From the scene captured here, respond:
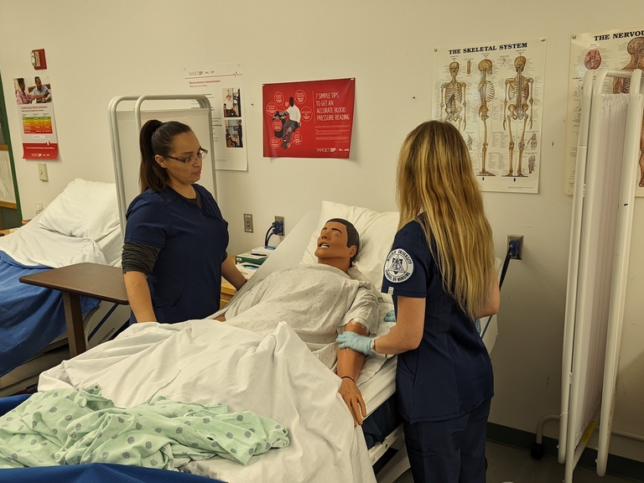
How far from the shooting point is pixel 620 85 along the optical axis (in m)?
1.97

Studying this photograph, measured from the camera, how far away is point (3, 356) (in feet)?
8.78

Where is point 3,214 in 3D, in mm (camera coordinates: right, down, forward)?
(-2744, -235, 4796)

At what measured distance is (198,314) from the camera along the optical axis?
213 centimetres

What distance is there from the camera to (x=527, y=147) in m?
2.21

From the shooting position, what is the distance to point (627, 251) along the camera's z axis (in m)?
1.99

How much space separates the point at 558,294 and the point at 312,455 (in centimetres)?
141

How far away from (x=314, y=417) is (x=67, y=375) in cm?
72

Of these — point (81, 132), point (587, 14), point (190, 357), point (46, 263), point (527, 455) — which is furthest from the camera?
point (81, 132)

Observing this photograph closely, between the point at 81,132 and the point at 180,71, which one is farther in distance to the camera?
the point at 81,132

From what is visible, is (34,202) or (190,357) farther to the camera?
(34,202)

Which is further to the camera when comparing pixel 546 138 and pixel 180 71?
pixel 180 71

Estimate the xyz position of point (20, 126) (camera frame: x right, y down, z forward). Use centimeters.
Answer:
(-221, -84, 407)

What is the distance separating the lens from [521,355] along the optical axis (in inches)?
93.8

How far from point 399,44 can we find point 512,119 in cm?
60

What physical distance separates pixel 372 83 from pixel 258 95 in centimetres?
66

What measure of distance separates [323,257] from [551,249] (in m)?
0.91

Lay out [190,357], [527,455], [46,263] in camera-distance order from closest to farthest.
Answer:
[190,357] → [527,455] → [46,263]

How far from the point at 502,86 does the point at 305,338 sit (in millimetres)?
1272

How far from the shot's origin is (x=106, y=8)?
11.0 ft

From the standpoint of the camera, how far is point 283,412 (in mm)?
1349

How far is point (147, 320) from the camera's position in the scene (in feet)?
6.12

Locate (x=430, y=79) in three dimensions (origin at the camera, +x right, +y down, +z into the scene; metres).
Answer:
(0.46, -0.69, 2.37)
